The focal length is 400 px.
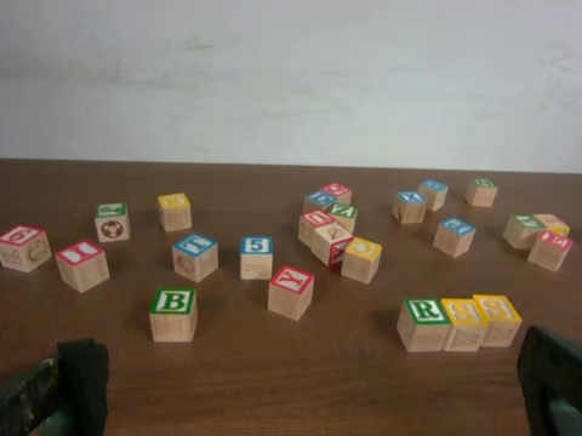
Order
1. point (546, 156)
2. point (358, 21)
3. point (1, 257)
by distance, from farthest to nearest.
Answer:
1. point (546, 156)
2. point (358, 21)
3. point (1, 257)

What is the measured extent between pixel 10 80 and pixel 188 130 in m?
0.236

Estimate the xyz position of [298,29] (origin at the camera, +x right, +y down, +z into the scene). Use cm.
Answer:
(1.1, -25.5, 53.0)

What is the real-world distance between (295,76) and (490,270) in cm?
36.3

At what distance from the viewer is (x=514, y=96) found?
0.605m

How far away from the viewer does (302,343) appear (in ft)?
1.035

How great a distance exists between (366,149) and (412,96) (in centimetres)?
10.5

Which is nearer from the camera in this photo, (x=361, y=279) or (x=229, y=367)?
(x=229, y=367)

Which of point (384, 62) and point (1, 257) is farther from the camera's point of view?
point (384, 62)

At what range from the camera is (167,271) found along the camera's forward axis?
0.382 metres

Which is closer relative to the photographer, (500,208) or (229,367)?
(229,367)

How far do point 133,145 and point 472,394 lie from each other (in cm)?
53.4

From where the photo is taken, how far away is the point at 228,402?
0.268 meters

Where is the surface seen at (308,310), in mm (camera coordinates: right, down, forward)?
(16, 82, 349)

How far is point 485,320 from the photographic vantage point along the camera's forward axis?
0.307 m

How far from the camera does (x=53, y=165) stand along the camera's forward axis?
1.881 ft

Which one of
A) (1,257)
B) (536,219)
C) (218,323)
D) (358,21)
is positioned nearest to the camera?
(218,323)

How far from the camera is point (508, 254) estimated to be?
0.445 meters

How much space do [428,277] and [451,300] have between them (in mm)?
76

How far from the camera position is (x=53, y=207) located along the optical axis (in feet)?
1.545

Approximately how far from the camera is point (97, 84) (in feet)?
1.780

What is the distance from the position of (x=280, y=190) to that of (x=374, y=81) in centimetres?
21.4

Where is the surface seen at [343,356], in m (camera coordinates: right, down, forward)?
(0.042, 0.109, 0.307)
